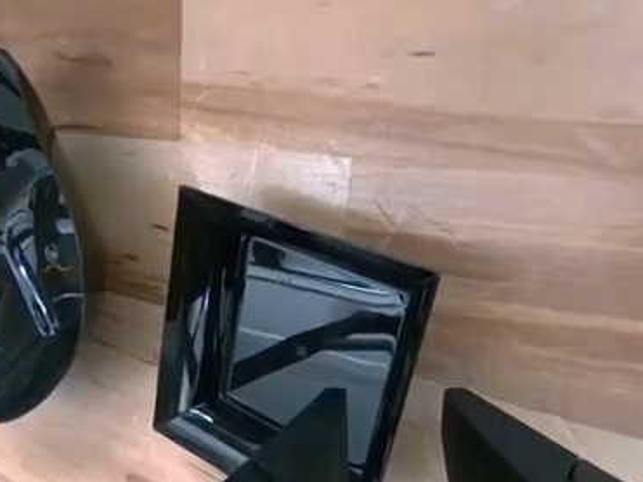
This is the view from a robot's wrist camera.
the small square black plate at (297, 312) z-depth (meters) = 0.123
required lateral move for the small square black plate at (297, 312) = left
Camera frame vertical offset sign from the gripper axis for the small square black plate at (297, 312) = up
